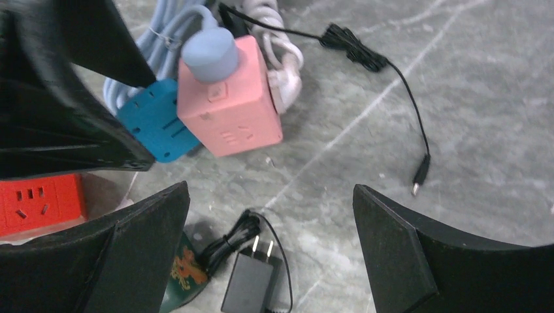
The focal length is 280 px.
If the gripper had to move its fingertip point to the blue plug, what x, y, z displacement in millimeters along the camera axes (x right, y down, z forward) would that be?
(-89, -47, 50)
If the gripper's fingertips are the origin and the axes are the camera's (x right, y down, z forward), what are the pink cube socket's coordinates in millimeters?
(-30, -48, 30)
